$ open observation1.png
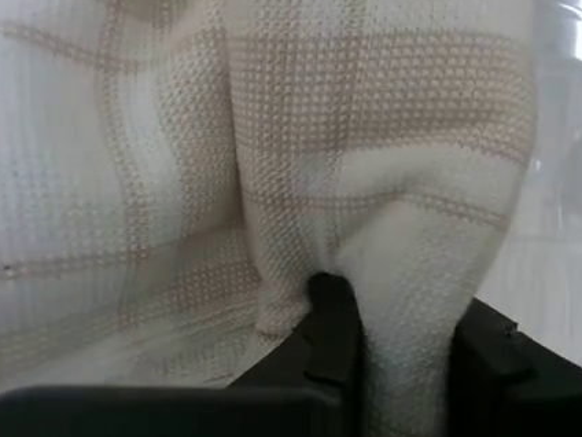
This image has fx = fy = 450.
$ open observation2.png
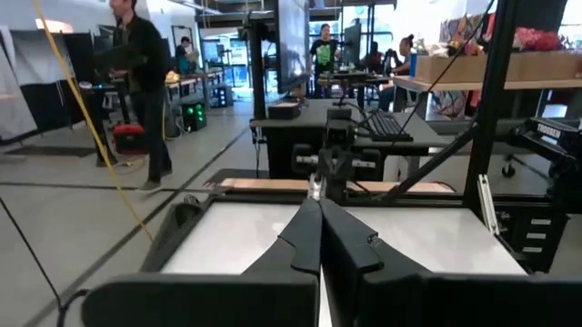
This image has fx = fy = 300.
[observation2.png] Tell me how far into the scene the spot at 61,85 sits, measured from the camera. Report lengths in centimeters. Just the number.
494.0
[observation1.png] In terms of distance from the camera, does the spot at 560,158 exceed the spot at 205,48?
yes
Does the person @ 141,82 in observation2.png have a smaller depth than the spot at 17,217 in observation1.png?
no
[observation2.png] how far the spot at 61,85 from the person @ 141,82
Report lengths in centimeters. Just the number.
334.6
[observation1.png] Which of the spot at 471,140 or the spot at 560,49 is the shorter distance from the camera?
spot at 471,140
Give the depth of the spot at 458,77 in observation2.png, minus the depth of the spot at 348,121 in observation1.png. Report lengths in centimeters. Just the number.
200.7
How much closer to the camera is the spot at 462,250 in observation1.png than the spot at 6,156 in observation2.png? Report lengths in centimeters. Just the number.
412.0
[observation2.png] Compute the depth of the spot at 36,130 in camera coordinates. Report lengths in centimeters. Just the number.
461.6
